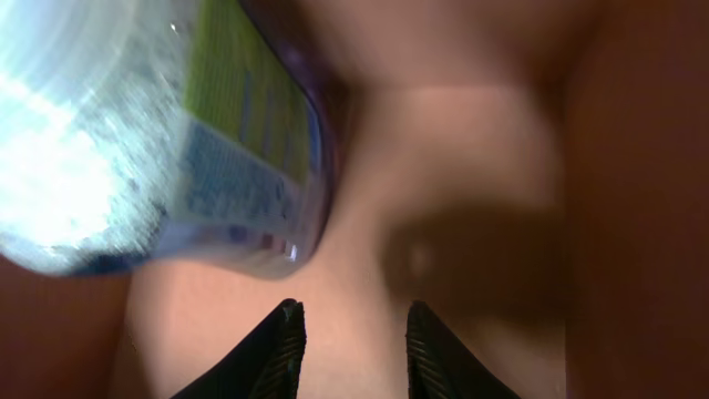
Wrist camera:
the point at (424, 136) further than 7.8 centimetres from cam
Yes.
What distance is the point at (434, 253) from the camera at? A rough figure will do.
The camera is 14 centimetres from the point at (434, 253).
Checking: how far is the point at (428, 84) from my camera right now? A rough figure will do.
Roughly 16 centimetres.
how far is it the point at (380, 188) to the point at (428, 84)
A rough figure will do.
My estimate is 5 centimetres.
